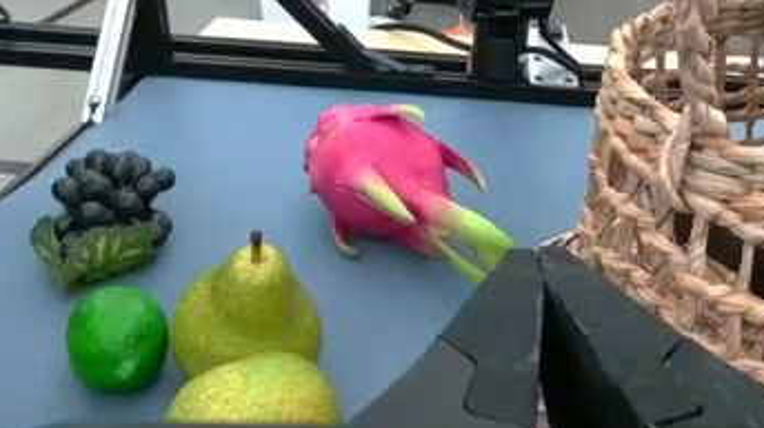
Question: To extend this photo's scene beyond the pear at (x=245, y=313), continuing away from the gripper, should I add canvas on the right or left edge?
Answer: left

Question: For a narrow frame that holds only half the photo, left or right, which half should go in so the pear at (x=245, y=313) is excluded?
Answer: right

